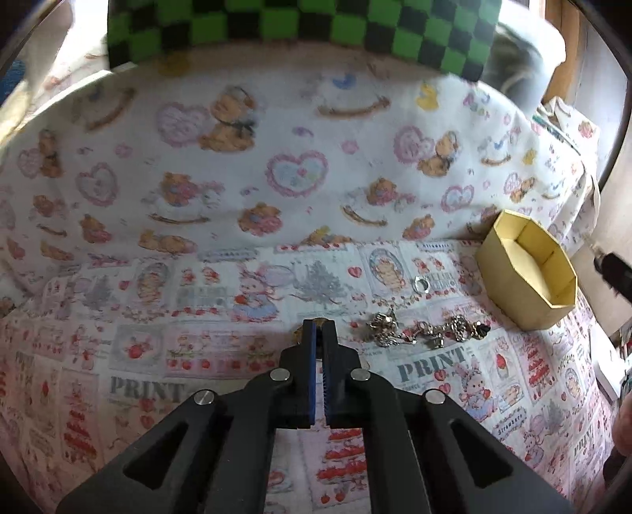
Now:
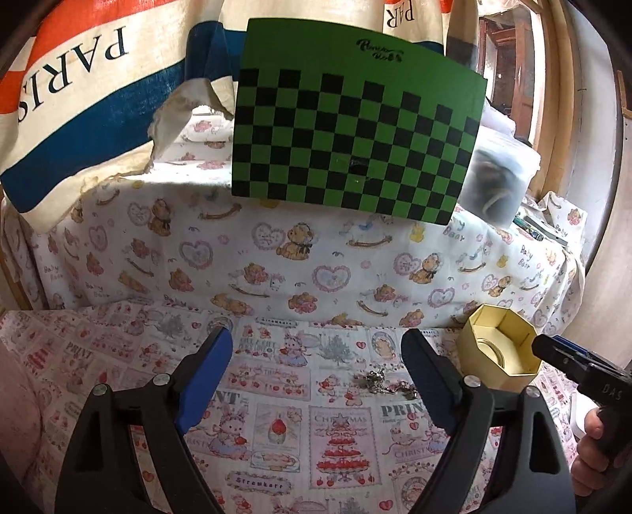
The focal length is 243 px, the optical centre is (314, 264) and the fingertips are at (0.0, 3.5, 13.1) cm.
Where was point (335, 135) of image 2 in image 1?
out of view
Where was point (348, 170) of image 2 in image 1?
out of view
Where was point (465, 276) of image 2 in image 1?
[487, 171]
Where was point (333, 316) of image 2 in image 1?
[309, 233]
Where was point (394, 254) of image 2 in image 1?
[394, 128]
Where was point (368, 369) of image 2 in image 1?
[371, 309]
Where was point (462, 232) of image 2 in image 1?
[487, 106]
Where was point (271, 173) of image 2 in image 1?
[161, 11]
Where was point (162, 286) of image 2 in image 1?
[80, 244]
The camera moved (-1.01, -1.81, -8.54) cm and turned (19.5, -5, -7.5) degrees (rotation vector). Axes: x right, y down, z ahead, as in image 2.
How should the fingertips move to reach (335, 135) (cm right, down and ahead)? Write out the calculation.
In image 1: out of view, so can't triangulate
Depth ≈ 14.0 cm
Right of the camera ≈ 1.4 cm
Down from the camera ≈ -8.2 cm
Offset = (right, down, depth) − fingertips = (1.4, -8.2, 14.0) − (0.0, 3.5, 13.1) = (1.4, -11.7, 0.9) cm
Between the fingers? no
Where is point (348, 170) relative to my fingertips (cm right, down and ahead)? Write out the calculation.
In image 1: out of view, so can't triangulate
Depth ≈ 15.4 cm
Right of the camera ≈ 2.3 cm
Down from the camera ≈ -6.3 cm
Offset = (right, down, depth) − fingertips = (2.3, -6.3, 15.4) − (0.0, 3.5, 13.1) = (2.3, -9.8, 2.3) cm
Between the fingers? no
